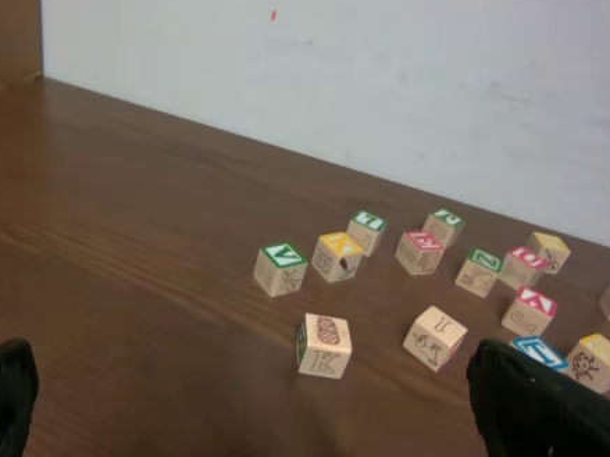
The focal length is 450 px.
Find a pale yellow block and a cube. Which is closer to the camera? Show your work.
Pale yellow block: at (546, 246), depth ~ 46.6 cm
Cube: at (435, 336), depth ~ 31.9 cm
Depths: 31.9 < 46.6
Closer to the camera: cube
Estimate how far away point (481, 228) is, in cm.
53.9
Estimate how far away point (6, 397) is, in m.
0.084
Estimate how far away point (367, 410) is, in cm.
29.1
